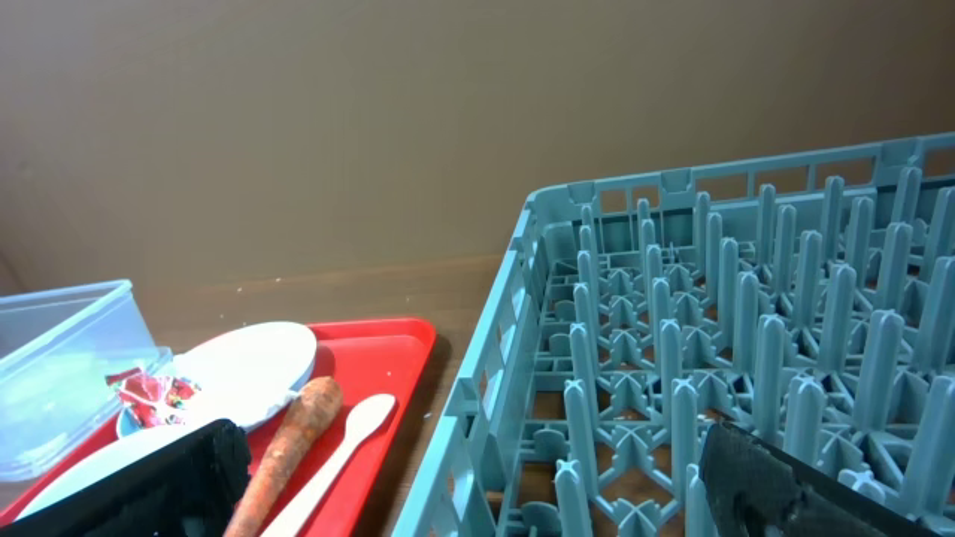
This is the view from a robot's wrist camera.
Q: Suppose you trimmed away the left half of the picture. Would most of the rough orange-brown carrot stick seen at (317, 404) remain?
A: No
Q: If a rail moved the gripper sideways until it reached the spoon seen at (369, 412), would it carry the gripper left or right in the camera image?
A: Left
